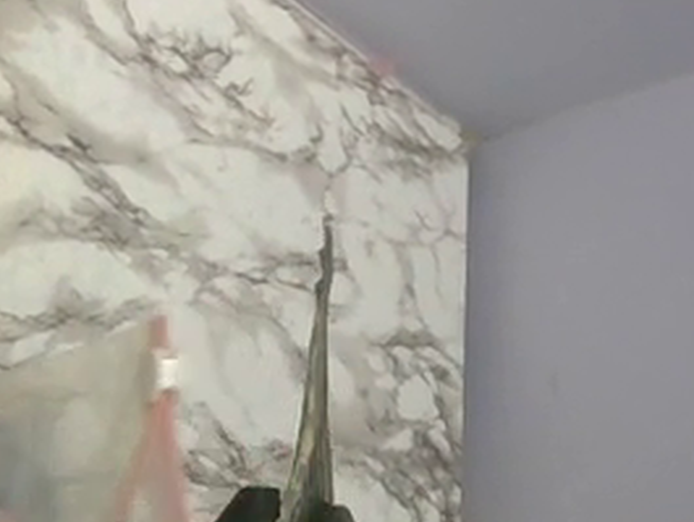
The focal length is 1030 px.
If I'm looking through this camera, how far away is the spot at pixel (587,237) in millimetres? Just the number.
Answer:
925
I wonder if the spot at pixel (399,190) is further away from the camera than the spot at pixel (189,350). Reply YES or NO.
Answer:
YES
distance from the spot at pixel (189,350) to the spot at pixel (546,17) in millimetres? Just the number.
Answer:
411
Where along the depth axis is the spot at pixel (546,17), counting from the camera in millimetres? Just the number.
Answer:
857
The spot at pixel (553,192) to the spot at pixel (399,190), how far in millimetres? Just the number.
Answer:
159
